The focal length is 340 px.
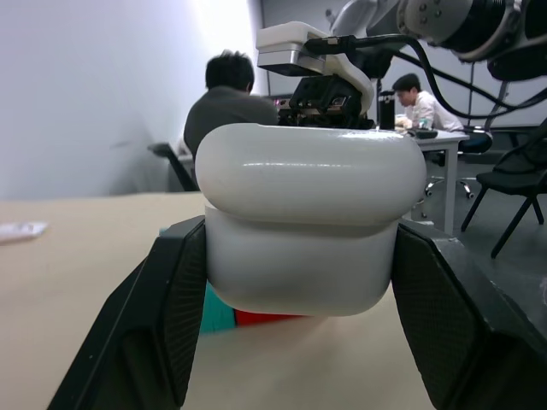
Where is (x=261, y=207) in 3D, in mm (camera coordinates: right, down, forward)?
(-3, 0, 76)

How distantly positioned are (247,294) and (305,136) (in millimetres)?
43

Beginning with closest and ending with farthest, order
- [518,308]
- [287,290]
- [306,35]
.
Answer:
[518,308], [287,290], [306,35]

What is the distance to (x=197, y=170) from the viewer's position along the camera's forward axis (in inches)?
3.18

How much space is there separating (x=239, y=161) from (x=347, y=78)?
8.78 inches

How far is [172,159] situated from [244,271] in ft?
3.656

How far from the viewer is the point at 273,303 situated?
0.087 meters

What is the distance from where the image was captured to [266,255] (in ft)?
0.269

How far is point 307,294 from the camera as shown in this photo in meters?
0.085

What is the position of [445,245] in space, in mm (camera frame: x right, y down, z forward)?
(39, 9, 74)

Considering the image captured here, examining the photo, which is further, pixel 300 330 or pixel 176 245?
pixel 300 330

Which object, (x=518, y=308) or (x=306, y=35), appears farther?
(x=306, y=35)

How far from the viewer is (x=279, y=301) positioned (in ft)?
0.284

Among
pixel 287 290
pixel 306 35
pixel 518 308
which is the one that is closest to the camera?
pixel 518 308

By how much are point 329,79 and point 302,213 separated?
8.48 inches

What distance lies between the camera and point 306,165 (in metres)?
0.075

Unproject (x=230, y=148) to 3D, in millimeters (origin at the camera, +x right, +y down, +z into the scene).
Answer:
(-10, -14, 78)

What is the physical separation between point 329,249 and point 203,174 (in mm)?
35

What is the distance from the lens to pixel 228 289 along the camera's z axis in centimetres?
8.7

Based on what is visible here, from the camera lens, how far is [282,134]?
0.265 ft

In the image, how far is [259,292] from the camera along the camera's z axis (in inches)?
3.36

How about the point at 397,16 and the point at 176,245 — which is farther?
the point at 397,16

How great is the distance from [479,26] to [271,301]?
31.2 centimetres
